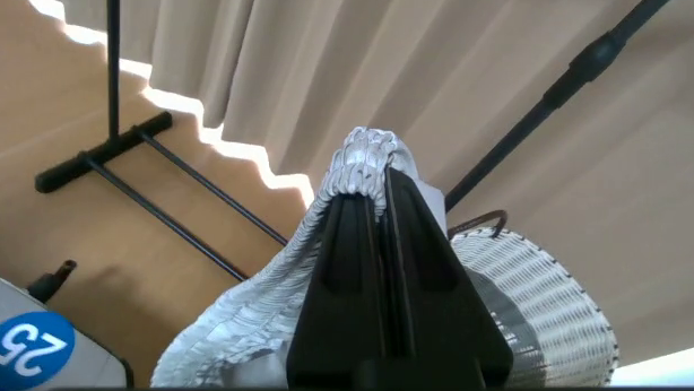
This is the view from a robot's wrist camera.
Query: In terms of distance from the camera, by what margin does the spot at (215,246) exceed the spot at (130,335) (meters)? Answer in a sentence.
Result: It's 0.178 m farther away.
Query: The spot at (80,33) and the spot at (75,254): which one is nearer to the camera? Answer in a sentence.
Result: The spot at (75,254) is nearer the lens.
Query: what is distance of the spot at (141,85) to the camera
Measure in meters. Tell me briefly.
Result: Roughly 1.049 m.
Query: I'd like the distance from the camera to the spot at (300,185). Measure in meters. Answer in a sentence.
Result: The camera is 1.083 m from the spot at (300,185).
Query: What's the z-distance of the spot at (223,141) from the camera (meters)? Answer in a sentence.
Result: That's 1.057 m.
